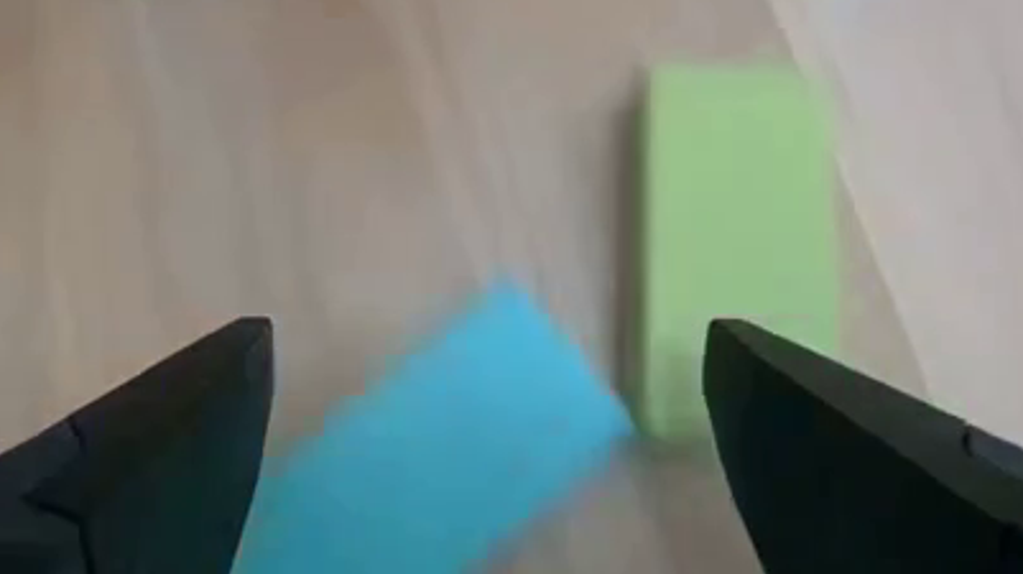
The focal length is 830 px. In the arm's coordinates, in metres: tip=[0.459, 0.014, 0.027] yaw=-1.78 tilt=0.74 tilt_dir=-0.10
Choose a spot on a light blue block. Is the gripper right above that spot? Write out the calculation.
Light blue block: at (419, 485)
Going straight down, the gripper lands at: (489, 366)
Offset right in the picture ≈ -0.011 m
Offset up in the picture ≈ -0.017 m
Picture right, in the arm's axes = (cos(yaw), sin(yaw)) = (cos(-1.78), sin(-1.78)) = (-0.208, -0.978)
Picture up, in the arm's axes = (-sin(yaw), cos(yaw)) = (0.978, -0.208)
Move = offset right × picture right + offset up × picture up = -0.011 × (-0.208, -0.978) + (-0.017) × (0.978, -0.208) = (-0.014, 0.014) m
New position = tip + move = (0.459, 0.014) + (-0.014, 0.014) = (0.445, 0.028) m
Distance to move = √((-0.014)² + 0.014²) = 0.01980 m
Lined up (within 0.02 m)? 0.01980 < 0.02, so yes
